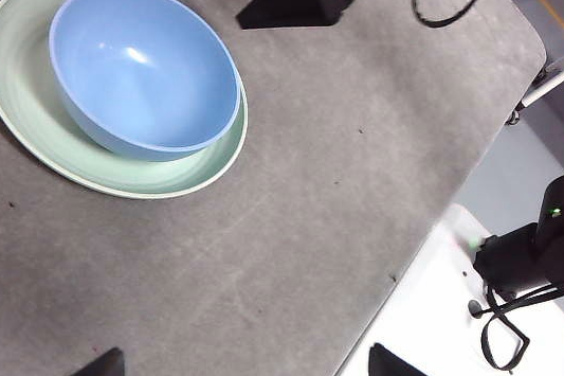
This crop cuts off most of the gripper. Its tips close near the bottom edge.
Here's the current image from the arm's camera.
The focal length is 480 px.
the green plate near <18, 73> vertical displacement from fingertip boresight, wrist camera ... Up: 2.5 in
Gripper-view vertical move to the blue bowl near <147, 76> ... Up
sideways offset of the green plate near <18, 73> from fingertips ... Left: 6.5 in
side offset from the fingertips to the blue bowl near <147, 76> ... Left: 3.4 in
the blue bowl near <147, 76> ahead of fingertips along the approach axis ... 12.7 in
